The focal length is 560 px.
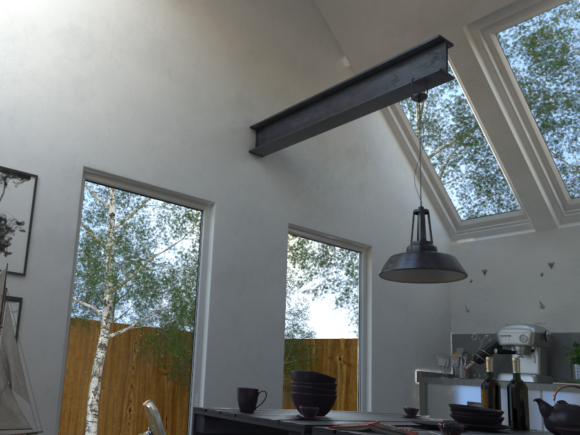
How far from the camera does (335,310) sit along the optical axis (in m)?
4.68

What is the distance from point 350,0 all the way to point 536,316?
3077 millimetres

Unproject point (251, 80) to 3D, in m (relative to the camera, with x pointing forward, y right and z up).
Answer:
(4.39, -0.29, 1.04)

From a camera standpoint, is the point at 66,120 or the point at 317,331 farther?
the point at 317,331

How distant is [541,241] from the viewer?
17.1 ft

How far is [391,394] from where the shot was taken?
191 inches

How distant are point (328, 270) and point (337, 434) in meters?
2.73

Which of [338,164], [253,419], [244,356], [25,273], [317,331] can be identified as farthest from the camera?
[338,164]

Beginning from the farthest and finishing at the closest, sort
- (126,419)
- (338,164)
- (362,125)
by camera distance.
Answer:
(362,125)
(338,164)
(126,419)

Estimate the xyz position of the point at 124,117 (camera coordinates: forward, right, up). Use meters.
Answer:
(3.56, -1.05, 0.64)

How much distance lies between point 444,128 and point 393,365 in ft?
7.09

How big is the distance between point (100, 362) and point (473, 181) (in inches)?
150

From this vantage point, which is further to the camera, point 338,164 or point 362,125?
point 362,125

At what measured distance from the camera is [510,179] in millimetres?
5115

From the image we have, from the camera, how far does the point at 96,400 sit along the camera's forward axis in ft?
10.4

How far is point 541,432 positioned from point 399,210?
2765mm

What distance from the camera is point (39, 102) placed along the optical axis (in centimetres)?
318

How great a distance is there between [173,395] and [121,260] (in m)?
0.94

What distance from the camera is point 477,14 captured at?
4494mm

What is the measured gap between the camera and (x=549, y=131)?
4.90 metres

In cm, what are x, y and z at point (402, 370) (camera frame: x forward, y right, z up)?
(501, 95, -133)

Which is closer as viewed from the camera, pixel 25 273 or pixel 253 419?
pixel 253 419

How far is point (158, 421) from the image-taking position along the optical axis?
2.16 metres
